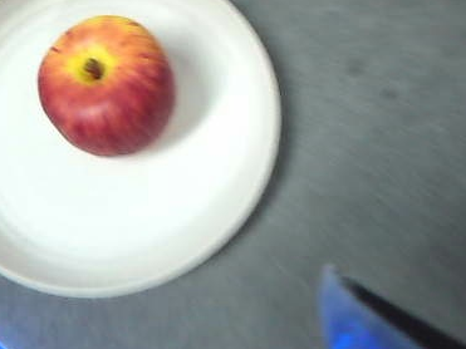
The left gripper takes the plate @ (65, 220) and the right gripper takes the apple, both held across their width. Which gripper is closed further, right arm or left arm?
Answer: right arm
If something struck the apple on its right as seen in the photo, would the apple move toward the edge or the middle of the frame?
Answer: the edge
Turning the camera which way, left or right, would fail to move the apple toward the centre of the frame?
Answer: right
To move the plate @ (65, 220) to the centre of the picture, should it be slid right or left?
Answer: right
When grasped by the same hand, would the apple stick out further from the fingers than the plate @ (65, 220)?
Answer: no
